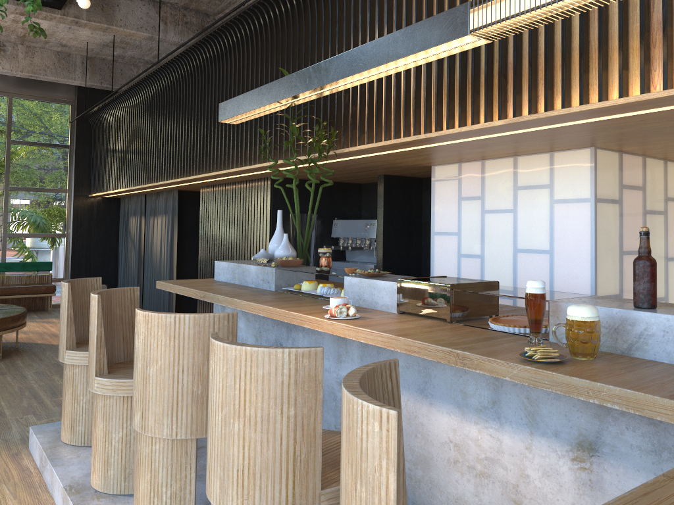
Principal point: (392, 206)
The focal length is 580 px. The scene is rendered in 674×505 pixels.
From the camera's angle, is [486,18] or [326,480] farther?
[486,18]

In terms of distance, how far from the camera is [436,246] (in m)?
5.03

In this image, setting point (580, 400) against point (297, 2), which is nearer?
point (580, 400)

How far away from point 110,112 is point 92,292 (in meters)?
7.67

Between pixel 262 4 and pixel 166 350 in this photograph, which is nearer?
pixel 166 350

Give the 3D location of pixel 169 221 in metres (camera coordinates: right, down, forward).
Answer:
(-3.32, 0.24, 8.70)

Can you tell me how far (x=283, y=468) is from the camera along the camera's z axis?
1629 mm

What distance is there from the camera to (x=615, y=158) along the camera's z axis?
4.03m

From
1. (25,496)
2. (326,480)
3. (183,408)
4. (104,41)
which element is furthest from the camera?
(104,41)

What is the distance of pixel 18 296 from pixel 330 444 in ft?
31.9

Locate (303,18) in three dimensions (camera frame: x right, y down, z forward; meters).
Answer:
(-0.75, -1.56, 4.86)

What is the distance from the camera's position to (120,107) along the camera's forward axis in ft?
30.3

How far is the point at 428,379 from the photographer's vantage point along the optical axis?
266 centimetres

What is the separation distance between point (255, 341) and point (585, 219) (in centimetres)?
239

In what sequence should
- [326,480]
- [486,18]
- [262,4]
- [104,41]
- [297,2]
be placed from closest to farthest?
[326,480], [486,18], [297,2], [262,4], [104,41]

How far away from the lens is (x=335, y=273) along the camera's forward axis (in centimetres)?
333

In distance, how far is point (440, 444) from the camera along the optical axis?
259 centimetres

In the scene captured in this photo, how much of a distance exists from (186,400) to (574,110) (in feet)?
6.93

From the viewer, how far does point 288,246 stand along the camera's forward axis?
159 inches

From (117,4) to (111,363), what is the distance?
18.9ft

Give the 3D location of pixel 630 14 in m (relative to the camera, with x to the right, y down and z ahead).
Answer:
(1.08, -0.88, 2.67)

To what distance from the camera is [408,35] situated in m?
2.87

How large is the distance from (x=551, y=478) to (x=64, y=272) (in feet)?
35.3
